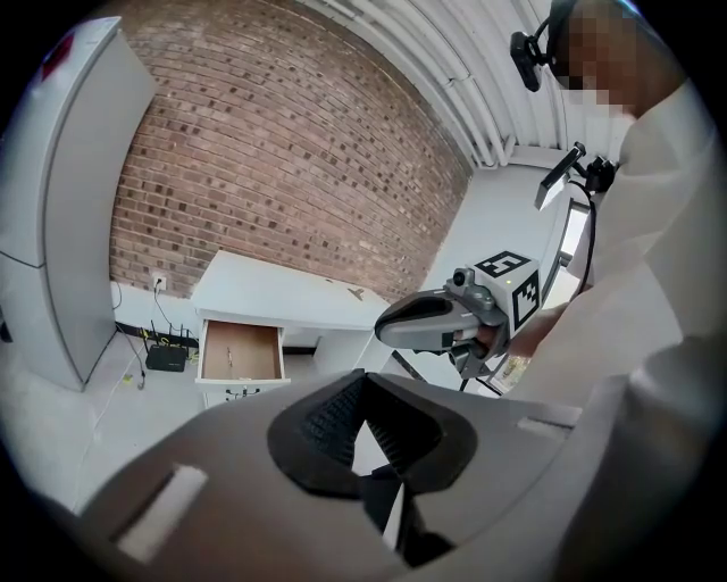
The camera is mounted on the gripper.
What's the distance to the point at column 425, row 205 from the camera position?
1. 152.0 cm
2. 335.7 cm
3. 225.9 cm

1.

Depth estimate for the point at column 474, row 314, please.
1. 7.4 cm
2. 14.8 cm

2.

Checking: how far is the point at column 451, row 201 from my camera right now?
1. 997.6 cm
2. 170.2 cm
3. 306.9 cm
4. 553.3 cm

2.

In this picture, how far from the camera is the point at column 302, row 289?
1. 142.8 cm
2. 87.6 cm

2.

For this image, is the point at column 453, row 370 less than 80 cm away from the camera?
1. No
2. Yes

1.

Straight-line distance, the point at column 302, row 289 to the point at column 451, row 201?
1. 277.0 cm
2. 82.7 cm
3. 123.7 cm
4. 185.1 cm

4.

